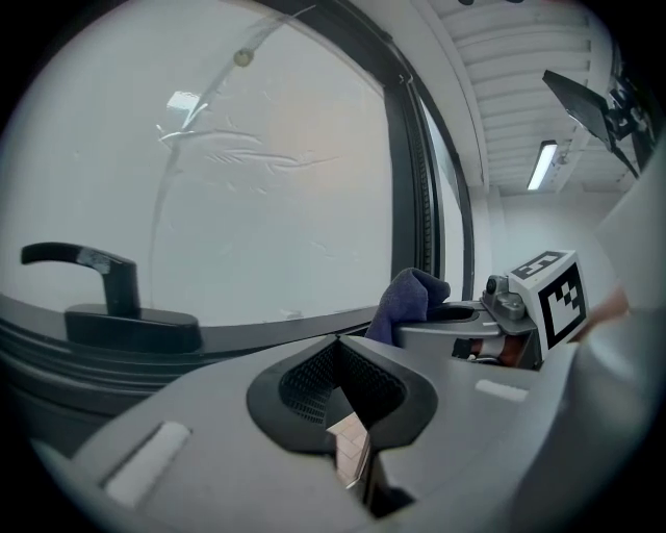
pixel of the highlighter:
No highlighter in view
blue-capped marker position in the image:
Not in this picture
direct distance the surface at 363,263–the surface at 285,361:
22.7 cm
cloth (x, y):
410,300
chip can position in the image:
Not in view
